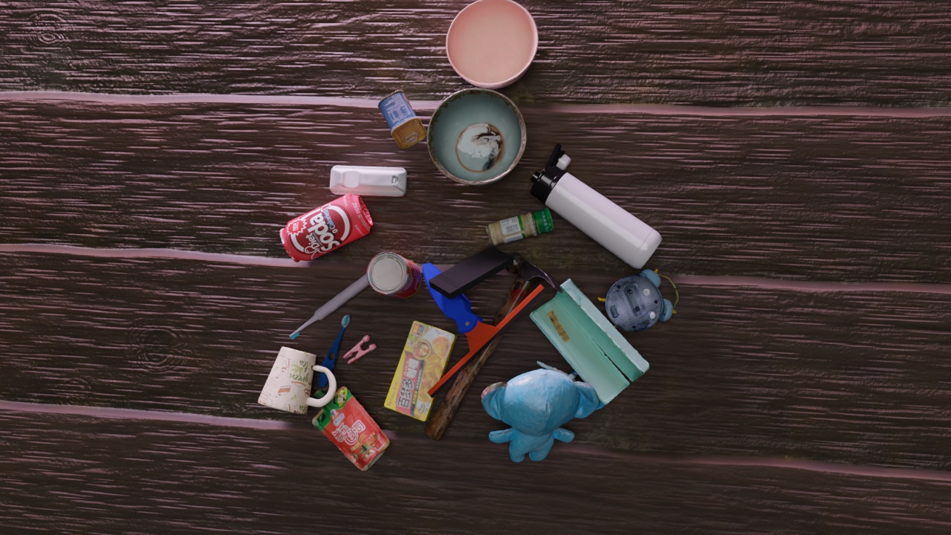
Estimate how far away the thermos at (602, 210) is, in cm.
111.0
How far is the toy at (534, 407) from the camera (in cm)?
107.0
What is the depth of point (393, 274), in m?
1.069
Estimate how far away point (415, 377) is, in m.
1.121
